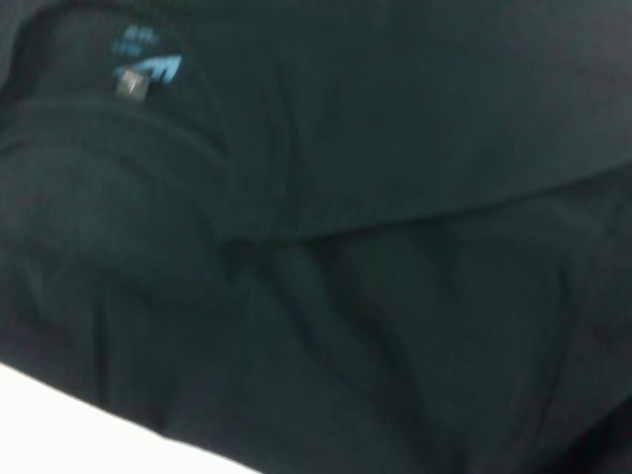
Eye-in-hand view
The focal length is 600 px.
**Question:** Tell me how far into the scene pixel (523, 120) sits, measured from the camera.
**Answer:** Pixel (523, 120) is at a depth of 25.2 centimeters.

**Question:** Tell me how far into the scene pixel (317, 91) sits, measured from the camera.
**Answer:** Pixel (317, 91) is at a depth of 28.0 centimeters.

**Question:** Tell me how far into the scene pixel (392, 22) sits, measured from the camera.
**Answer:** Pixel (392, 22) is at a depth of 27.5 centimeters.

**Question:** Tell me how far into the scene pixel (529, 137) sits, measured from the camera.
**Answer:** Pixel (529, 137) is at a depth of 25.1 centimeters.

**Question:** Tell me how far into the scene pixel (514, 119) sits, measured from the camera.
**Answer:** Pixel (514, 119) is at a depth of 25.2 centimeters.

**Question:** Tell me how far into the scene pixel (214, 114) sits, measured from the camera.
**Answer:** Pixel (214, 114) is at a depth of 29.3 centimeters.

**Question:** At what distance from the camera does pixel (185, 16) appear?
**Answer:** The range from the camera to pixel (185, 16) is 30.8 centimeters.

**Question:** What is the Euclidean distance between pixel (185, 16) and pixel (317, 91)?
**Answer:** Measured in 3D, the distance from pixel (185, 16) to pixel (317, 91) is 8.6 centimeters.

